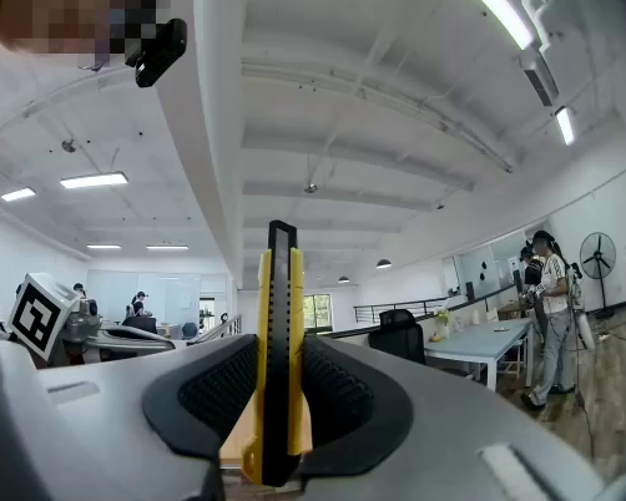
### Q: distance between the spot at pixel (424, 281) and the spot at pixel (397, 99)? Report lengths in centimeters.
557.7 centimeters

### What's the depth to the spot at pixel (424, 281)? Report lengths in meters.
5.856 meters

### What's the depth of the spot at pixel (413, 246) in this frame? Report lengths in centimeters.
616.1 centimeters

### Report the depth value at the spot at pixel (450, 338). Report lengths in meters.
1.653 meters

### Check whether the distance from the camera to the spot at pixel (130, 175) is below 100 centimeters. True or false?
false

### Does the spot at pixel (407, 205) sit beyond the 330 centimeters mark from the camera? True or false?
true

